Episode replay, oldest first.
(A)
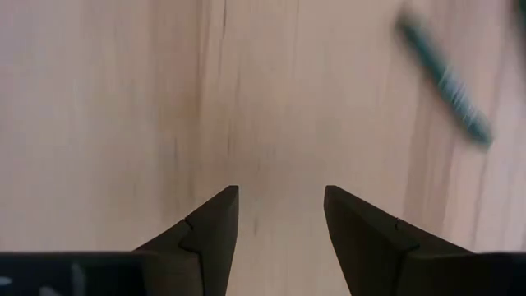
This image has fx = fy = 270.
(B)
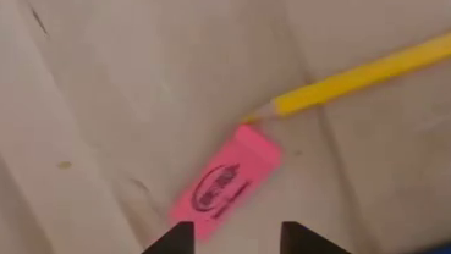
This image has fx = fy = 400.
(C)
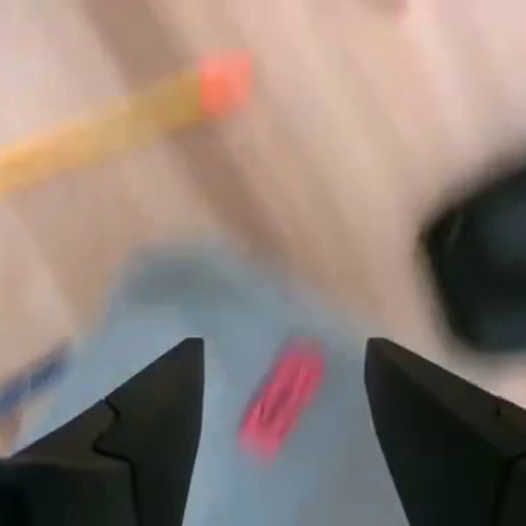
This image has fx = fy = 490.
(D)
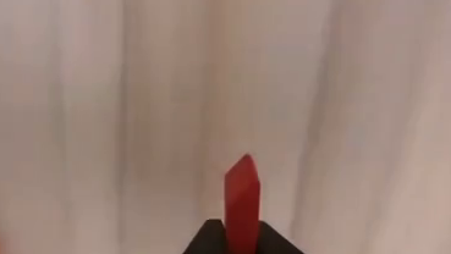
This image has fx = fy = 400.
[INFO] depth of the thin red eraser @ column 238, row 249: 92 mm
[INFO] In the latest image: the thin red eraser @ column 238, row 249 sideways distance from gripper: Left 3 mm
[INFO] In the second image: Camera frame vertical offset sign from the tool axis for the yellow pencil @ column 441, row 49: Up
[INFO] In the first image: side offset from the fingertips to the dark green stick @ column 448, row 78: Right 89 mm
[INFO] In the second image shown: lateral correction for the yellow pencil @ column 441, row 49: Right
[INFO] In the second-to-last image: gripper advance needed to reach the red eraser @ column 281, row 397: 96 mm
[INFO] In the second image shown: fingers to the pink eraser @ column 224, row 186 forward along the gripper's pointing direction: 47 mm
